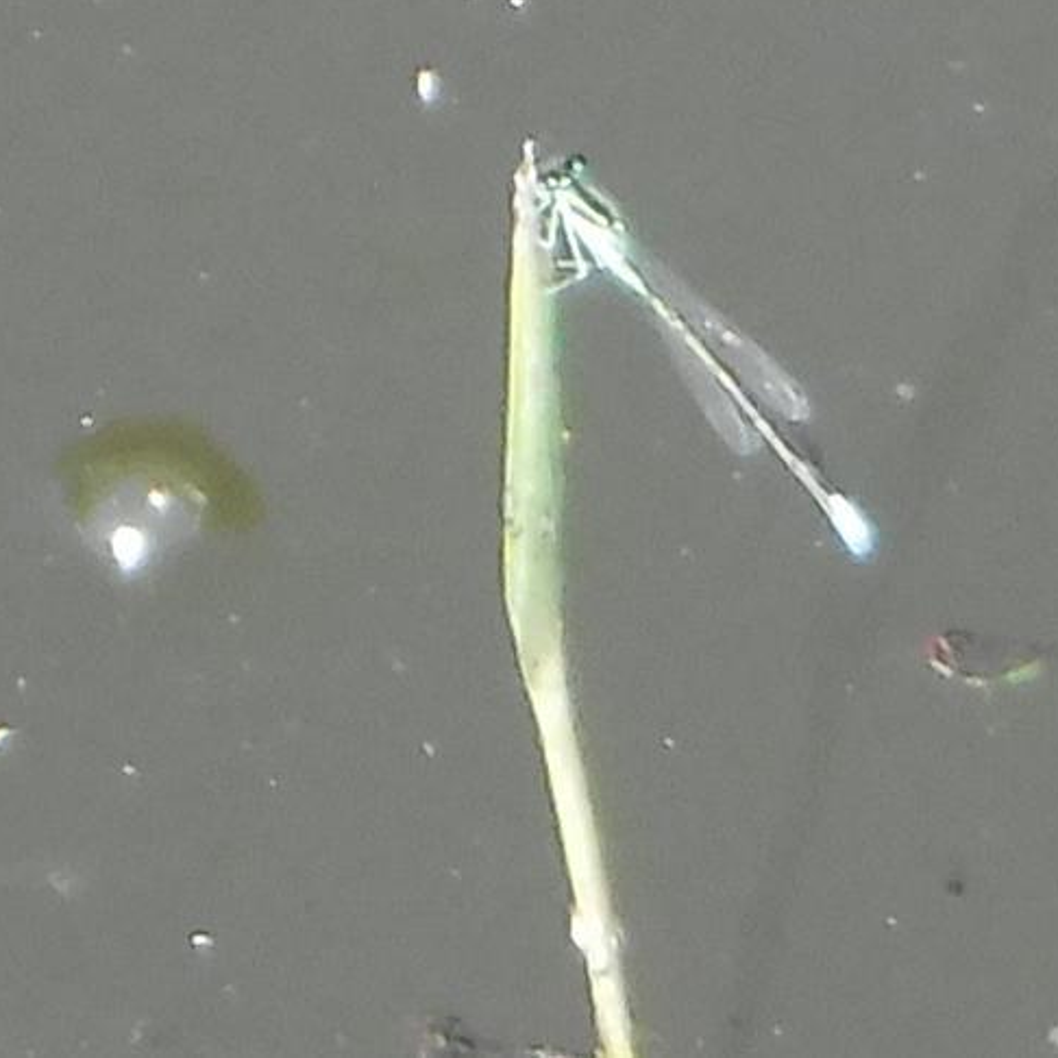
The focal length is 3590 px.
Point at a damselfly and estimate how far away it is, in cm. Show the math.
Position in the image: (695, 342)
Edges: (543, 168), (874, 551)
Size in pixels = sqrt((874 - 543)^2 + (551 - 168)^2) = 506 px
True size: about 2.9 cm
Depth = focal length * true size / size in pixels = 3590 * 2.9 / 506 = 20.6 cm
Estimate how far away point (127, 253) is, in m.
0.208
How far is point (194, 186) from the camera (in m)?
0.208
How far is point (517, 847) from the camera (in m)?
0.209
